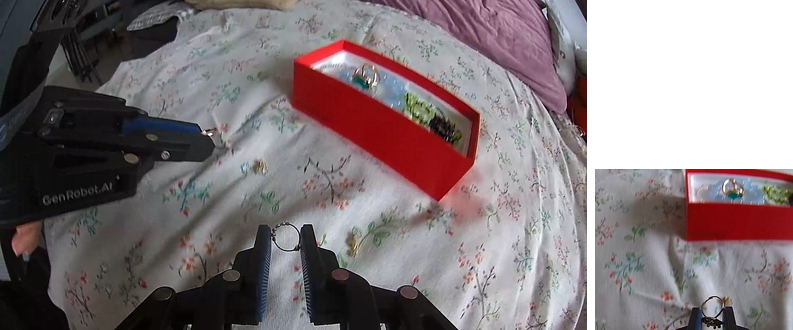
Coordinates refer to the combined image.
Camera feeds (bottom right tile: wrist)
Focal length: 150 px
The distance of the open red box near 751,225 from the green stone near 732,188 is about 2.0 inches.
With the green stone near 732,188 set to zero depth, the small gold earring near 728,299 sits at -1.6 inches.
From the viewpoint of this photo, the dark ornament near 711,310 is 6.5 inches away.
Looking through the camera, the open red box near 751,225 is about 8.1 inches away.
